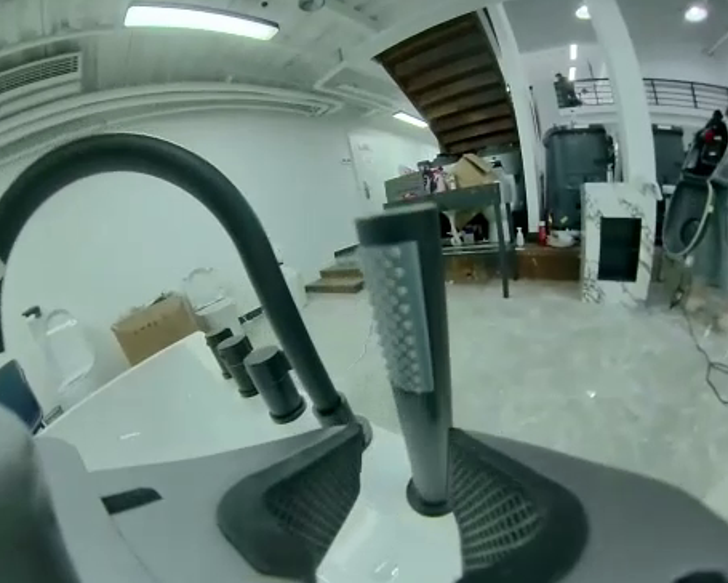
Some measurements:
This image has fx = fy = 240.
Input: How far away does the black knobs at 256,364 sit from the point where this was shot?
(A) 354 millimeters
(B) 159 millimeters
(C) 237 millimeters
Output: C
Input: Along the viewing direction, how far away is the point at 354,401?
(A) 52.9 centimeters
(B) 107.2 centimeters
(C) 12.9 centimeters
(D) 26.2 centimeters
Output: B
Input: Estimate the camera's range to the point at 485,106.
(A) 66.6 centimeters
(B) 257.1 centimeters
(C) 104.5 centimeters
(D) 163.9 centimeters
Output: B
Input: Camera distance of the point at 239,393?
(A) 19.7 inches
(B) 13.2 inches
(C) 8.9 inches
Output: B
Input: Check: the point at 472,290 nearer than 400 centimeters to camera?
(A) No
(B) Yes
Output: B
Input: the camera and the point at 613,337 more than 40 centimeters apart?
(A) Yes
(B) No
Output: A
